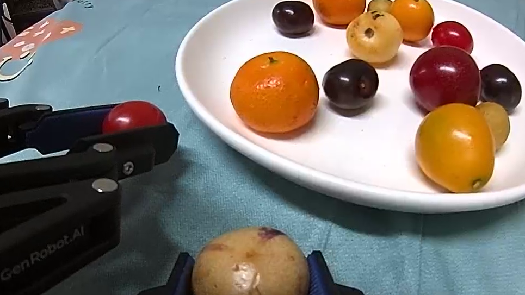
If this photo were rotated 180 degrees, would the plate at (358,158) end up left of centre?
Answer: yes
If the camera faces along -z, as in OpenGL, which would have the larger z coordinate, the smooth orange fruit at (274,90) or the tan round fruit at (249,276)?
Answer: the tan round fruit
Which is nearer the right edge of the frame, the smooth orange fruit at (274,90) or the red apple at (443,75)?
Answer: the red apple
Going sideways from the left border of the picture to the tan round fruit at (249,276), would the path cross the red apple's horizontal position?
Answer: no
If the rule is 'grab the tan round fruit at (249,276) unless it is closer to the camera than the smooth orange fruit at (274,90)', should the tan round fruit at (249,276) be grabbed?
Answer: no
